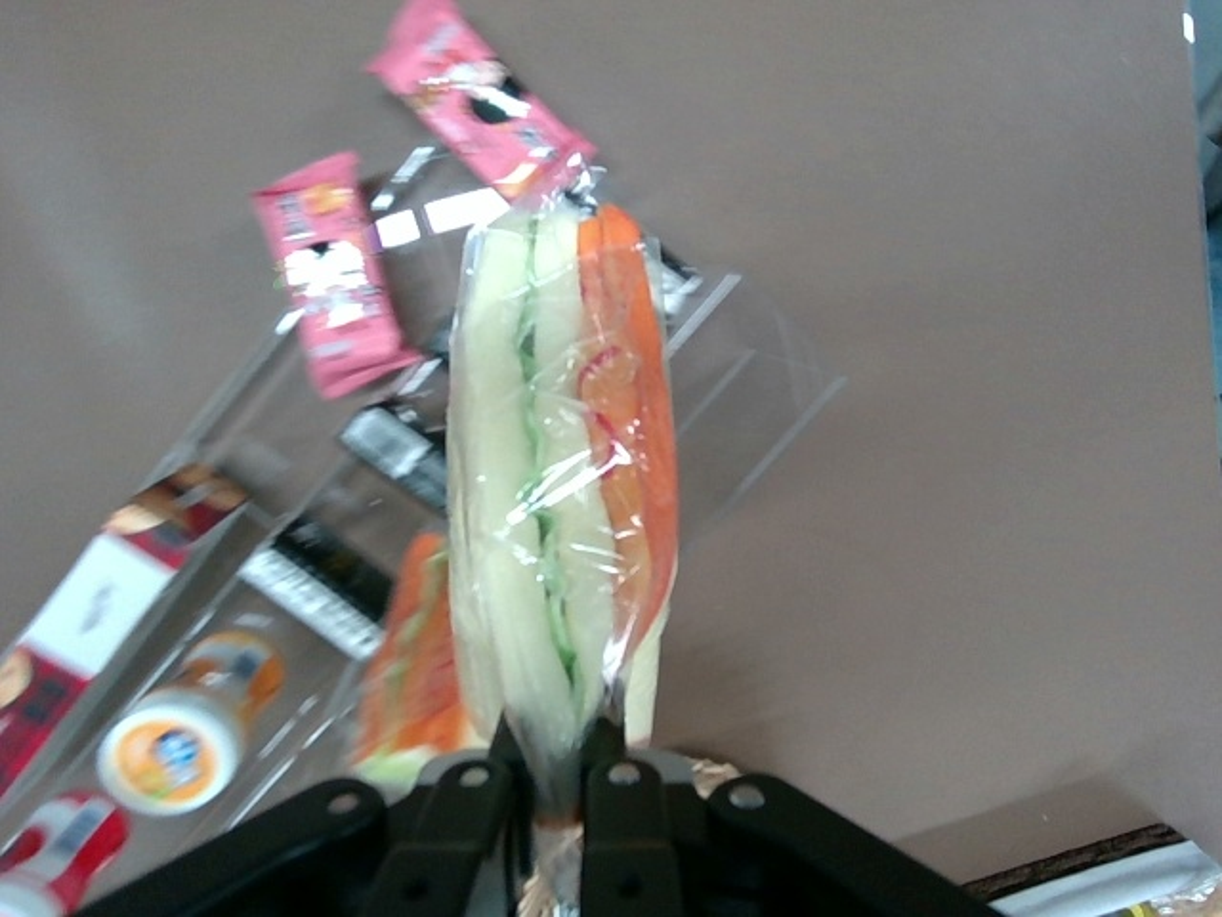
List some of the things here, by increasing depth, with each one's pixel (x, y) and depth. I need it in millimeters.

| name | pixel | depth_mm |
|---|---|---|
| red bottle | [48, 870] | 369 |
| pink snack packet | [432, 58] | 378 |
| pink snack packet | [316, 220] | 388 |
| clear acrylic tray | [747, 383] | 496 |

